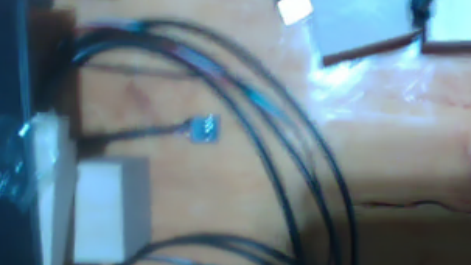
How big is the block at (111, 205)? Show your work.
True size ≈ 5.1 cm
Edges: (111, 158), (111, 262)
Size in the image = 262 - 158 = 104 px
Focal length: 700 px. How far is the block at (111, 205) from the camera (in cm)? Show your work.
Depth = focal length · true size / size in the image = 700 · 5.1 / 104 = 34.3 cm
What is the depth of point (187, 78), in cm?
38.0
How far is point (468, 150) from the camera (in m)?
0.382
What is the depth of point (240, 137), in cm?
38.5
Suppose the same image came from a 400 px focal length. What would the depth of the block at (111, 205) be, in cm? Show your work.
Depth = focal length · true size / size in the image = 400 · 5.1 / 104 = 19.6 cm
